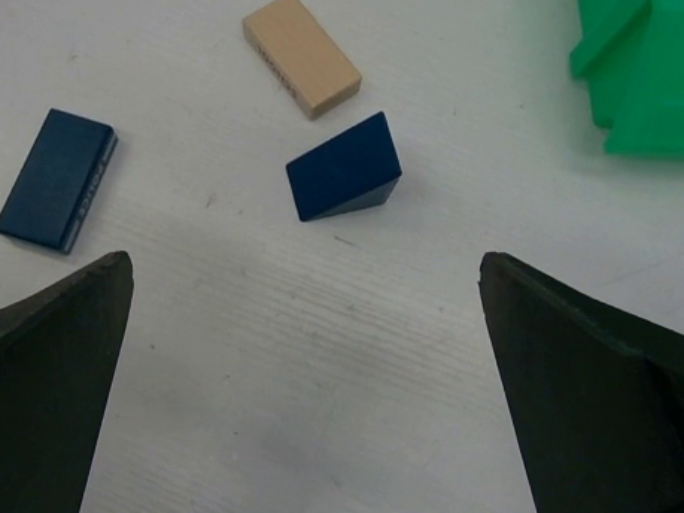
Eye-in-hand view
> If we keep only the pixel columns to the right of the dark blue wedge's center, is the flat blue block at column 55, row 179's center kept? Return JSON.
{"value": "no"}
> Would it be false to say the flat blue block at column 55, row 179 is to the left of the dark blue wedge from the camera's view? Return JSON.
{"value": "no"}
